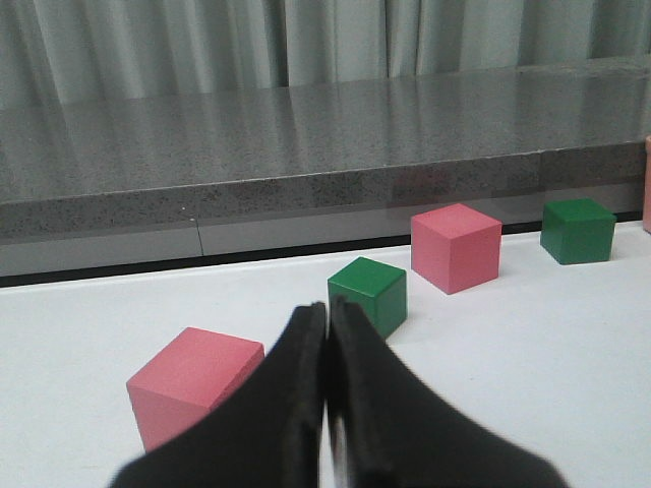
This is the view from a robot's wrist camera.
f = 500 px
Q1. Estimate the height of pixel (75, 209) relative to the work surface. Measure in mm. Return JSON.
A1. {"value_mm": 83}

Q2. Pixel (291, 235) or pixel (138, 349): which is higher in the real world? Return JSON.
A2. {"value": "pixel (291, 235)"}

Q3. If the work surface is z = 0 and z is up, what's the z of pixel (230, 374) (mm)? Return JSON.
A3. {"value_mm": 60}

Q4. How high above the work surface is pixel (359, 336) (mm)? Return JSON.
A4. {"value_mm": 200}

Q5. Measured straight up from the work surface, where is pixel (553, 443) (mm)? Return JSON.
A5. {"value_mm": 0}

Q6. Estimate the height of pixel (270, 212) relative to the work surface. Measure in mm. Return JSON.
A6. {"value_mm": 56}

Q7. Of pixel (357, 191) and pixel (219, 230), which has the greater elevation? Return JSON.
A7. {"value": "pixel (357, 191)"}

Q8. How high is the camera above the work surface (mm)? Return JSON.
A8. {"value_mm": 262}

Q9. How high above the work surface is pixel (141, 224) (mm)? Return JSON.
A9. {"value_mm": 57}

